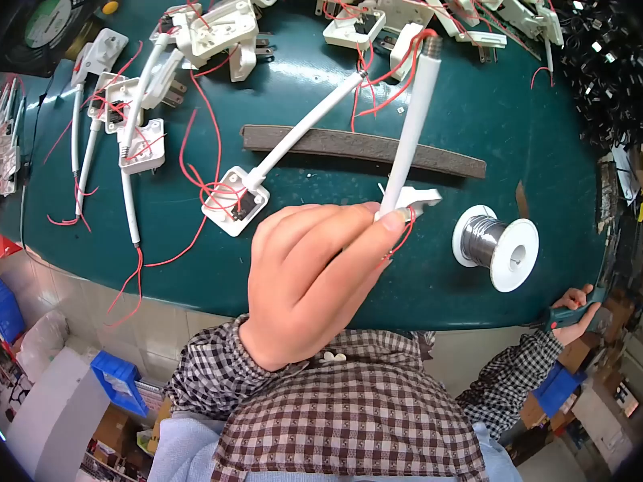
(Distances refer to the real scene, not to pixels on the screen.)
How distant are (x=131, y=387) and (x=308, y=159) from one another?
1.780 meters

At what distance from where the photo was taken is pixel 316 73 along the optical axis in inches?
6.50

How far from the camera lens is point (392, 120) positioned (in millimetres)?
182

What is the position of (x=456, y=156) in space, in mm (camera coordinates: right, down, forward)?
(108, -67, 168)

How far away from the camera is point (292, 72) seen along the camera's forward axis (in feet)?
0.543

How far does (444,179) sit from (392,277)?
0.341 ft

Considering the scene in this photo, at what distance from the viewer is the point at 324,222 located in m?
0.131

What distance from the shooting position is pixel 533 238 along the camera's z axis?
6.25 inches

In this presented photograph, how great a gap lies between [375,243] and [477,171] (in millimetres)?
134

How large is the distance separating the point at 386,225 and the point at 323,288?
0.045 meters

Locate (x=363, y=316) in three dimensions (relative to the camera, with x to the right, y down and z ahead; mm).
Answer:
(43, 77, 240)

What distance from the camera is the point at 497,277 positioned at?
0.165 meters

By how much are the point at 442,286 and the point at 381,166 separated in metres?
0.141

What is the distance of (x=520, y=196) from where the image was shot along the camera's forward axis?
21.6 cm

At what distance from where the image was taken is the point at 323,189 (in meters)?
0.196

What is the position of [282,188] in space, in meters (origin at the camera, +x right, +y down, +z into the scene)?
(-0.031, -0.041, 0.192)

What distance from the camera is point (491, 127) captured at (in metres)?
0.190
